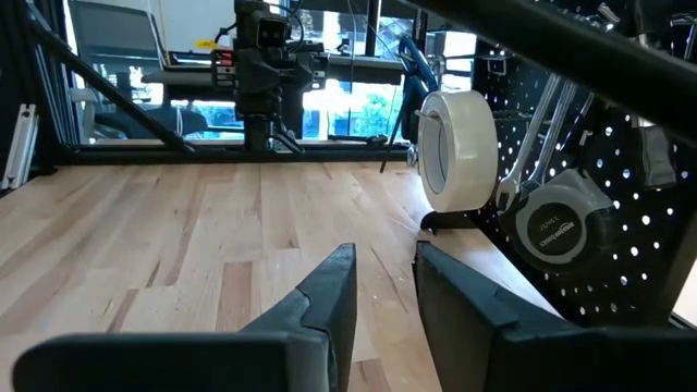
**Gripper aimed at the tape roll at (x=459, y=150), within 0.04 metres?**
no

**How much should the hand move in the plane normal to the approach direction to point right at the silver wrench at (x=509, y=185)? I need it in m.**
right: 0.113 metres, down: 0.036 metres

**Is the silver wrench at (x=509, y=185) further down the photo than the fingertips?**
no

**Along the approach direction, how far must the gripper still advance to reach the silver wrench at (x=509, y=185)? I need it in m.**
0.176 metres

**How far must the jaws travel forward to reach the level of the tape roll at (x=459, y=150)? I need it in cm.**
19.5 centimetres

